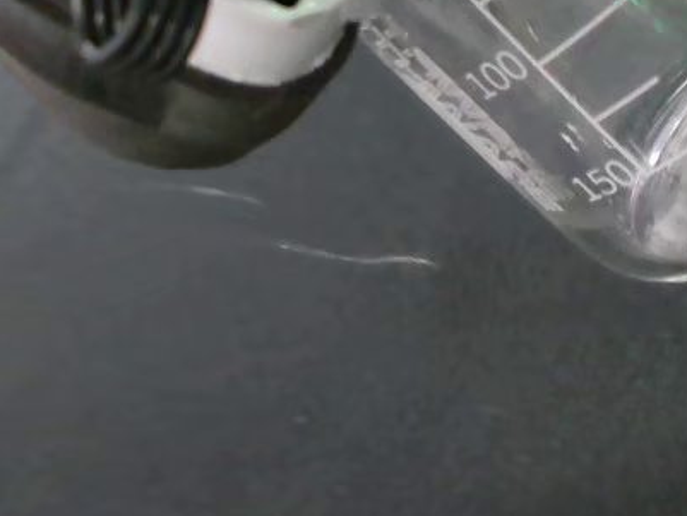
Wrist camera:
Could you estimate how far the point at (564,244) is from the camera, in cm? 24.0
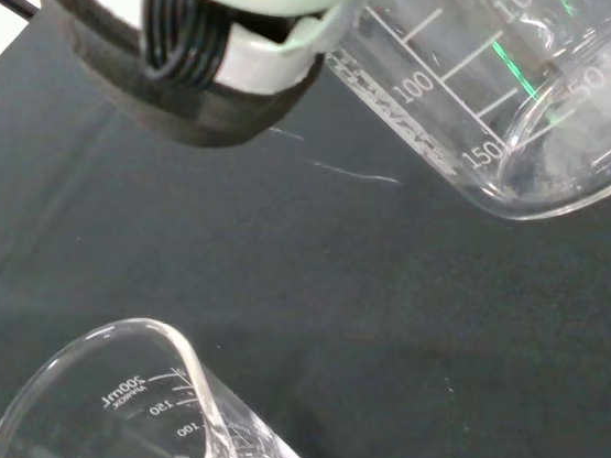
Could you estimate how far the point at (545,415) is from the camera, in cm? 23.5
